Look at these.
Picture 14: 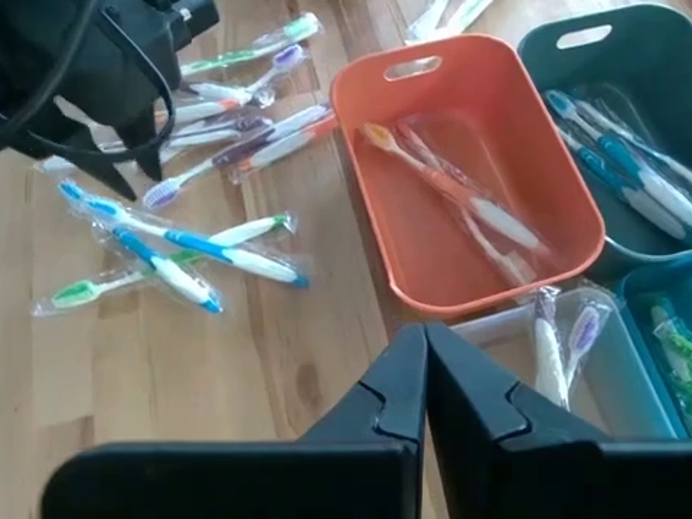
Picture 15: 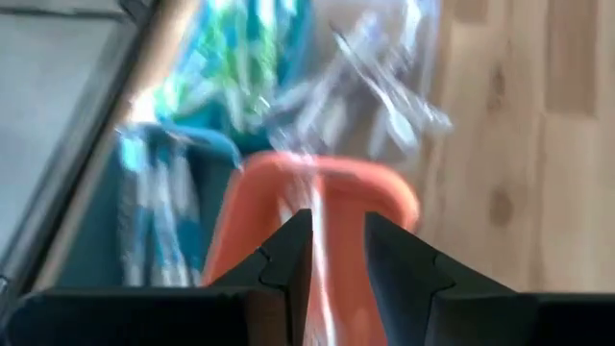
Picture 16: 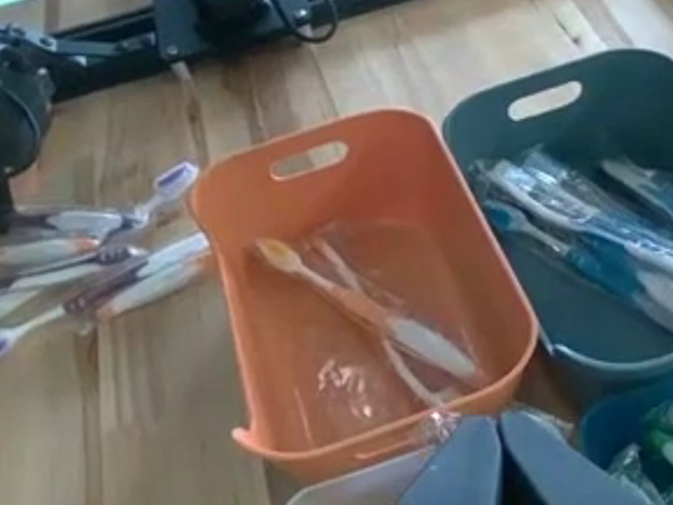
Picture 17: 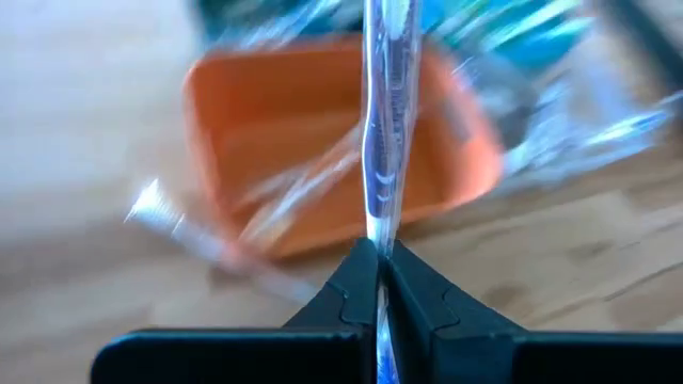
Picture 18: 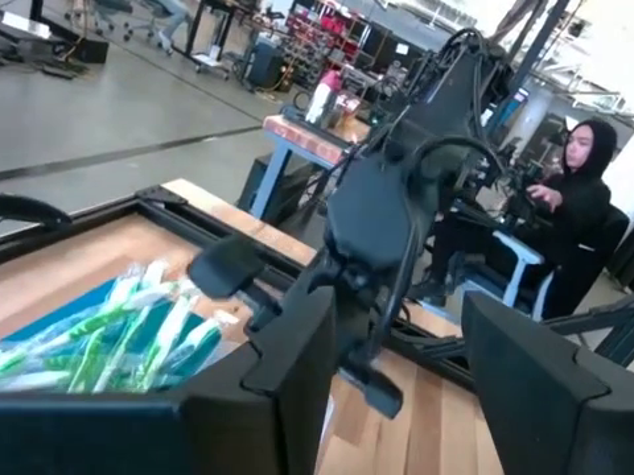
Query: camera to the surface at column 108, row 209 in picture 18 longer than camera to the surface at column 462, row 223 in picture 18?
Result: No.
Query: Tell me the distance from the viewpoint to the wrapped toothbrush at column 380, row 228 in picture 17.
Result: 4 inches.
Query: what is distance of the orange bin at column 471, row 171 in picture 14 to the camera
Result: 15 inches.
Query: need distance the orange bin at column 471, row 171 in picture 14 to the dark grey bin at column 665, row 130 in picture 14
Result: 7 inches.
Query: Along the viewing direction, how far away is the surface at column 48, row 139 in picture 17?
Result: 10 inches.
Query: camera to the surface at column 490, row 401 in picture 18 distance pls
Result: 3 inches.
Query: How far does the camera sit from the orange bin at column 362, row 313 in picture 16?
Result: 17 inches.
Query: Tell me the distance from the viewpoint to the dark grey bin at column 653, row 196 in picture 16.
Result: 16 inches.
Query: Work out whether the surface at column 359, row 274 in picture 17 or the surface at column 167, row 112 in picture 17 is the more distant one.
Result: The surface at column 167, row 112 in picture 17.
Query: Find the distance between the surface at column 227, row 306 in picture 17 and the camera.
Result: 9 inches.
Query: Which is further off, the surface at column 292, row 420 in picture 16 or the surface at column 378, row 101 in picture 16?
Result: The surface at column 378, row 101 in picture 16.
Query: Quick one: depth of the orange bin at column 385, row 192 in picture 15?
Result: 10 inches.
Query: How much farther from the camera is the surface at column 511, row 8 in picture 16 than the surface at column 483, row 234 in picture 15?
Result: 14 inches.
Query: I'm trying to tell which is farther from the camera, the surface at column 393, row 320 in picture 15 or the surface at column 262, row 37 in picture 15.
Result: The surface at column 262, row 37 in picture 15.
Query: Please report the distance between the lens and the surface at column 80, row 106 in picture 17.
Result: 11 inches.
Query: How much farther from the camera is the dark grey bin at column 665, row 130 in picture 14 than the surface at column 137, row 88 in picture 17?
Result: 4 inches.
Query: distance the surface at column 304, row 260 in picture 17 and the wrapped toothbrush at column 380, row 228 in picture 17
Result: 7 inches.
